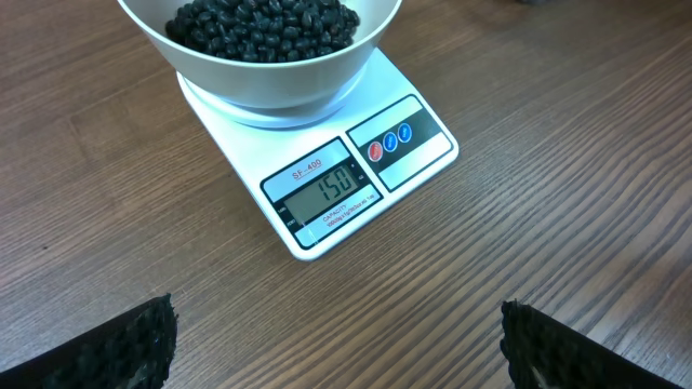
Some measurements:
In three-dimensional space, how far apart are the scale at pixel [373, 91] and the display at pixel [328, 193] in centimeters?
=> 9.2 centimeters.
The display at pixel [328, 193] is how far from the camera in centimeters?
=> 24.1 centimeters.
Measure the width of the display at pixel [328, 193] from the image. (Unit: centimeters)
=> 2.0 centimeters.
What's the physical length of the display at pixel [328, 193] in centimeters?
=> 5.1 centimeters.
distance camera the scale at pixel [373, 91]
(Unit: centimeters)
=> 27.1 centimeters.
